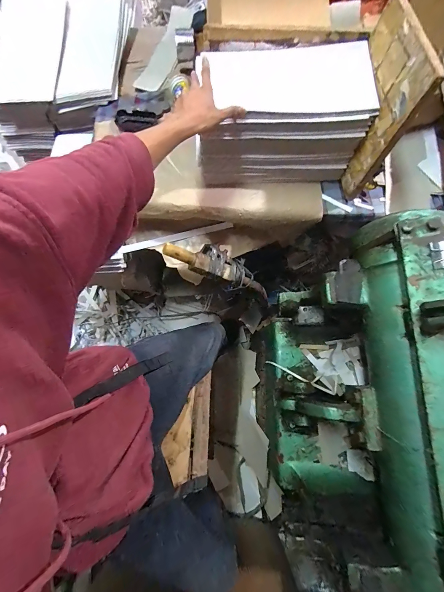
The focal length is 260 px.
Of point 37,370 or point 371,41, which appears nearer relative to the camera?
point 37,370

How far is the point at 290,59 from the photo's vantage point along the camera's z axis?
605 mm

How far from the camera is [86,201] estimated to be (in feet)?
0.96

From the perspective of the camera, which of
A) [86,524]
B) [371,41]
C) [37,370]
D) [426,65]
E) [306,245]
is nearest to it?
[37,370]

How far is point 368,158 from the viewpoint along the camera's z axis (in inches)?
22.76

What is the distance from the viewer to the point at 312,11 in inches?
25.64

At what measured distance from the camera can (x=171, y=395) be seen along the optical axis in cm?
55.6

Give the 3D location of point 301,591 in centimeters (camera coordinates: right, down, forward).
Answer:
(30.5, 113.1, 101.0)

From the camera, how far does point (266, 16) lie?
658 mm

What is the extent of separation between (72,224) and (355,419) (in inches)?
25.26

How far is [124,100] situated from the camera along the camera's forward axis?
0.77 m

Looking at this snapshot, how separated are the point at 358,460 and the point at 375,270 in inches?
22.65

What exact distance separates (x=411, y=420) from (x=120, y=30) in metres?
1.32

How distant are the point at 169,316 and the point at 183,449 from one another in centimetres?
74.1

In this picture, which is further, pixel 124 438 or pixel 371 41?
pixel 371 41

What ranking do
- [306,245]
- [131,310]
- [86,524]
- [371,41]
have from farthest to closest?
[131,310] > [306,245] > [371,41] > [86,524]

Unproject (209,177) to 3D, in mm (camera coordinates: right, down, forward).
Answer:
(-31, -306, 680)

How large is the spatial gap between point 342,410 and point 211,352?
1.114 feet

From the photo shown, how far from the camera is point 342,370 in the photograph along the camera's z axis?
2.779 feet

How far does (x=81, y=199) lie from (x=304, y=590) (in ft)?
4.91

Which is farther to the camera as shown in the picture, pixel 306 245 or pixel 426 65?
pixel 306 245

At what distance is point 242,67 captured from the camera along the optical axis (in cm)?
61.9

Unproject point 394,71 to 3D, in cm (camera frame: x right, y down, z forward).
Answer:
(32.5, -42.3, 49.7)
